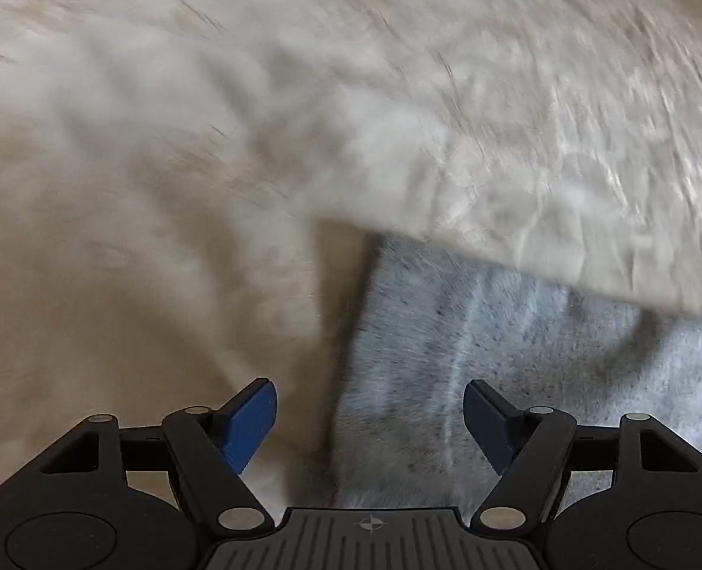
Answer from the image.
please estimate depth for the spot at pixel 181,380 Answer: 17.4 centimeters
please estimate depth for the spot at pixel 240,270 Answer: 20.0 centimeters
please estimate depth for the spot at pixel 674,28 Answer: 55.1 centimeters
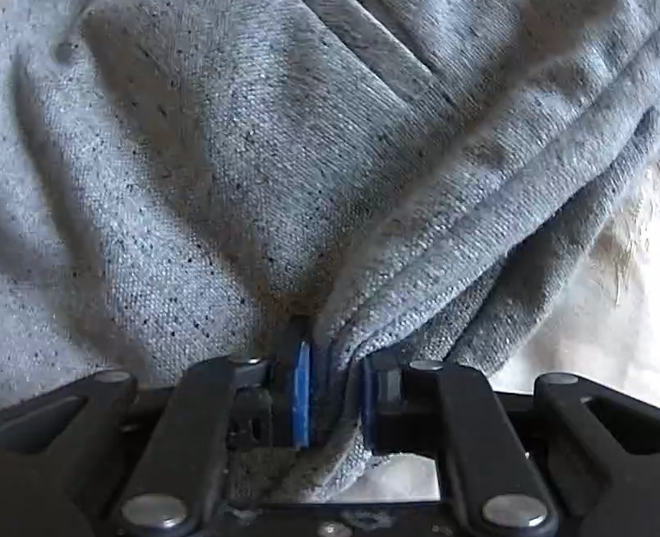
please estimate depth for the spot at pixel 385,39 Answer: 12.7 centimeters
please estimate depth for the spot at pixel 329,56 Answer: 12.9 centimeters
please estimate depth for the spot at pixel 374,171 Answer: 12.6 centimeters
